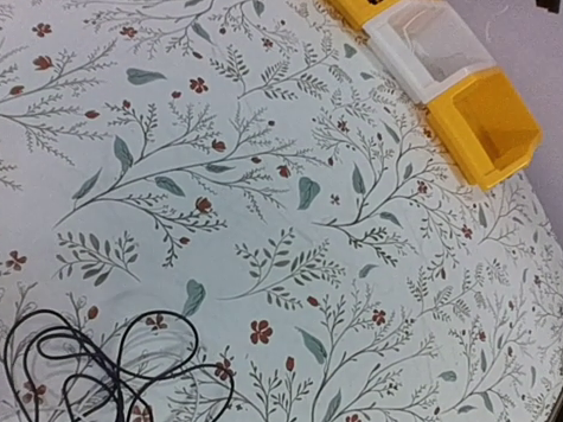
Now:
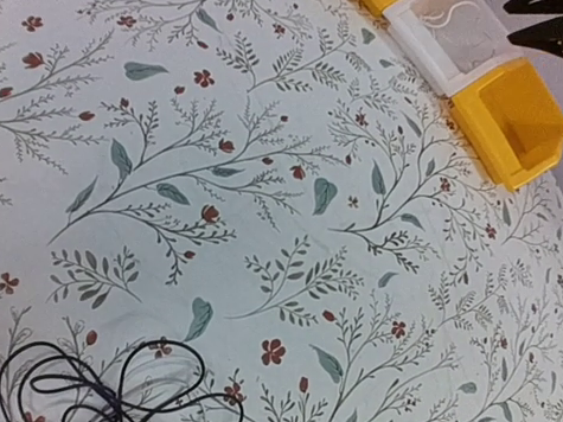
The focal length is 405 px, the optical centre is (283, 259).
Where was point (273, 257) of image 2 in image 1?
[261, 246]
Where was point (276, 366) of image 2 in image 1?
[264, 346]
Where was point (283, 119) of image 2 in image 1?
[271, 123]
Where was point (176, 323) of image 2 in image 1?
[171, 301]
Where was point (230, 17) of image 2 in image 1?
[223, 31]
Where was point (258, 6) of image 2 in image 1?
[249, 22]
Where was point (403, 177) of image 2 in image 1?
[382, 179]
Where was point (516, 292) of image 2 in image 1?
[493, 289]
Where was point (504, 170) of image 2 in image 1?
[478, 171]
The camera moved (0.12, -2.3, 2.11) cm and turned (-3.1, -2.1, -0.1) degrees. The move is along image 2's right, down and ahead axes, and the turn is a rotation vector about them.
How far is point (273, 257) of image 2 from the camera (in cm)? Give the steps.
Match in image 1: (261, 246)
Lens distortion: small
Without the rotation = (261, 246) rotated by (3.1, 2.1, 0.1) degrees = (276, 224)
Disparity in y = 224 − 257 = -33 px
Pixels from centre = 224 − 259 = -35 px
Depth = (focal length × move down − pixels from centre × move ahead) ÷ disparity = (405 × (-2.3) − (-35) × 2.11) ÷ (-33) = (-931.5 − (-73.85)) ÷ (-33) = -857.65 ÷ (-33) = 26.0 cm
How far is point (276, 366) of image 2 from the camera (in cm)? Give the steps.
Match in image 1: (264, 346)
Lens distortion: small
Without the rotation = (264, 346) rotated by (3.1, 2.1, 0.1) degrees = (279, 323)
Disparity in y = 323 − 366 = -43 px
Pixels from centre = 323 − 259 = 64 px
Depth = (focal length × move down − pixels from centre × move ahead) ÷ disparity = (405 × (-2.3) − 64 × 2.11) ÷ (-43) = (-931.5 − 135.04) ÷ (-43) = -1066.54 ÷ (-43) = 24.8 cm
